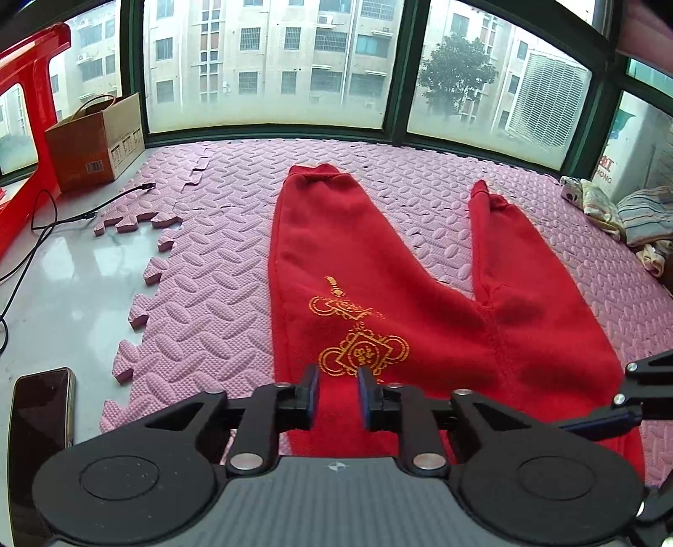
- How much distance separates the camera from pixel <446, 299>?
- ~247mm
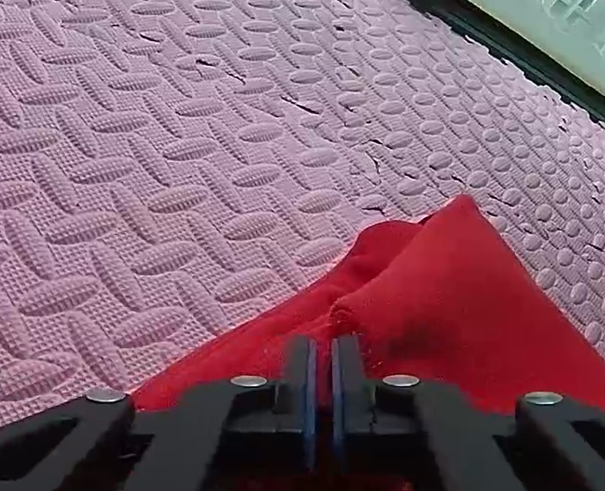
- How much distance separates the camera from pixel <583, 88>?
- ~786mm
